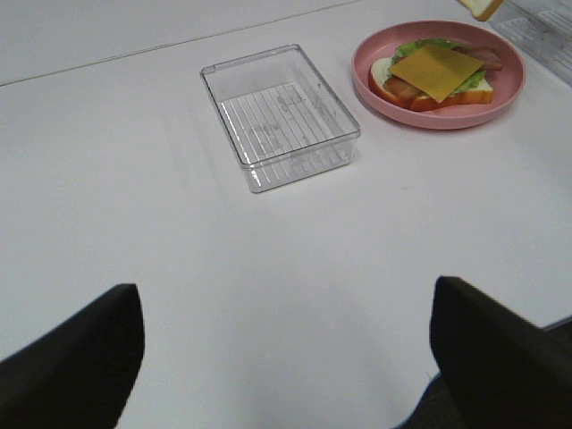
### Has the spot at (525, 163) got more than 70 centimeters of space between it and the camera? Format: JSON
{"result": false}

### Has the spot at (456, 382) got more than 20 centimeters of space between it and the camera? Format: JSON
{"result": false}

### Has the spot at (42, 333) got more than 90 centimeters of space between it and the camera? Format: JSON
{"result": false}

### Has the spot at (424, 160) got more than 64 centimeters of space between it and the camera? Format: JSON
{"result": false}

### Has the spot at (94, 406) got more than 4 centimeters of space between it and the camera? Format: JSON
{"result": true}

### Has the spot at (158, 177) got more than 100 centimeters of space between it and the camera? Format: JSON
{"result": false}

